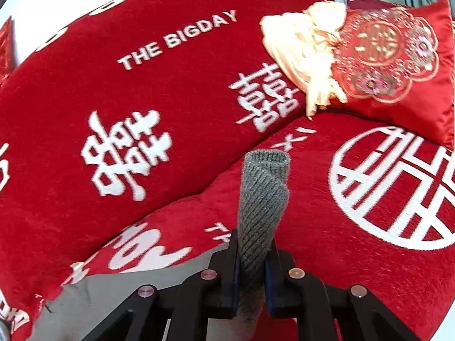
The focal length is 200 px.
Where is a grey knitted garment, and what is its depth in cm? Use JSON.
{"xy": [264, 197], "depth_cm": 7.4}
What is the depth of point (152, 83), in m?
0.365
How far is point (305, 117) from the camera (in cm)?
51.0
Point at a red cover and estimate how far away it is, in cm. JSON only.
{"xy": [155, 90], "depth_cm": 37.0}
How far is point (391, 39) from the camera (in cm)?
28.5
